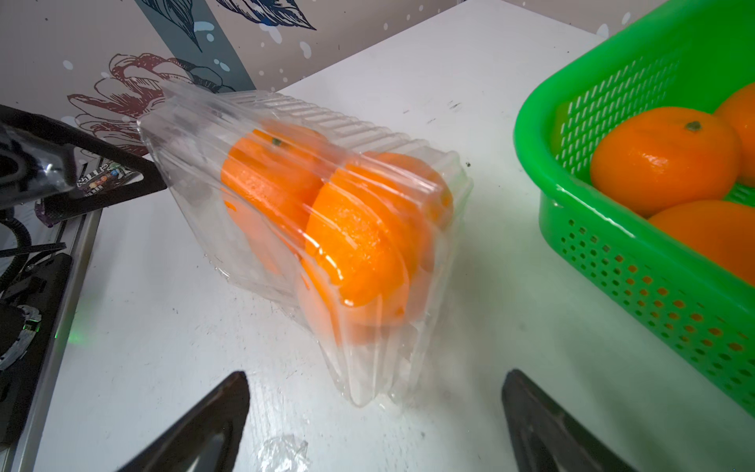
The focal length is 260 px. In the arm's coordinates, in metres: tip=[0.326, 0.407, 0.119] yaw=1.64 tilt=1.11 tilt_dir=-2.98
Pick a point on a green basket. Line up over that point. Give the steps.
Green basket: pixel (531, 164)
Going straight down, the gripper lands at: (406, 410)
Gap right in the image ≈ 0.085 m
Gap up in the image ≈ 0.099 m
Image right, in the arm's axes = (cos(yaw), sin(yaw)) = (cos(1.64), sin(1.64)) = (-0.069, 0.998)
Image up, in the arm's axes = (-sin(yaw), cos(yaw)) = (-0.998, -0.069)
Move = gap right * image right + gap up * image up = 0.085 * (-0.069, 0.998) + 0.099 * (-0.998, -0.069) = (-0.105, 0.078) m
Goal = tip + move = (0.326, 0.407) + (-0.105, 0.078) = (0.221, 0.485) m
Distance to move = sqrt((-0.105)^2 + 0.078^2) = 0.131 m
Lined up to begin with (within 0.02 m)? 0.131 >= 0.02, so no
